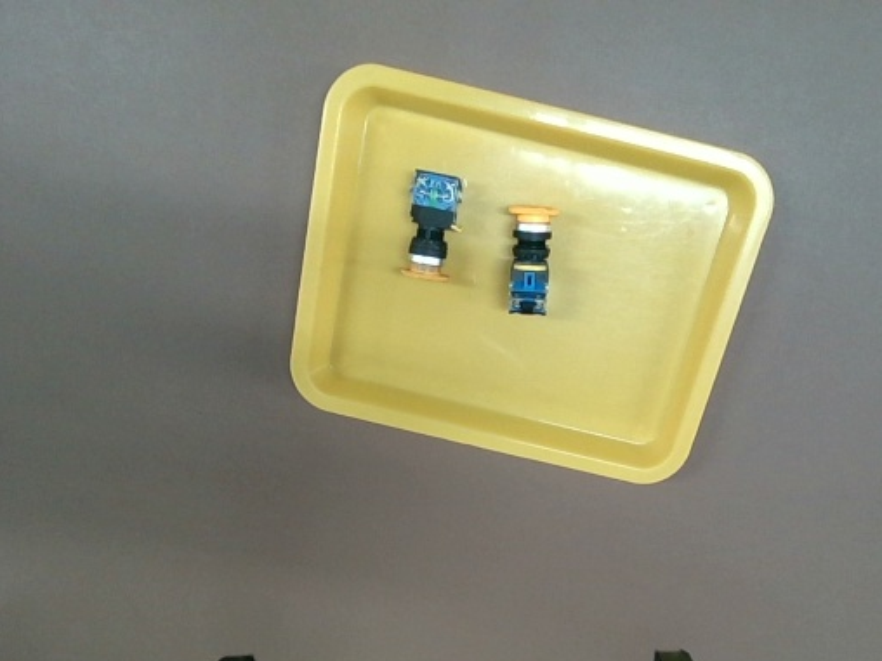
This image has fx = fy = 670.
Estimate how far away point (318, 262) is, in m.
0.514
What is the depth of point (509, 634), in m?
0.640
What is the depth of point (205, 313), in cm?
56.2
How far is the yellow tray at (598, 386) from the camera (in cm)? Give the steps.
Physical size ≈ 32.7 cm
Opposite edges: (310, 227), (731, 327)
Size in the image = √((731 - 310)² + (327 - 227)²) = 433 px
Distance from the camera = focal length · physical size / size in the image = 670 · 32.7 / 433 = 50.6 cm
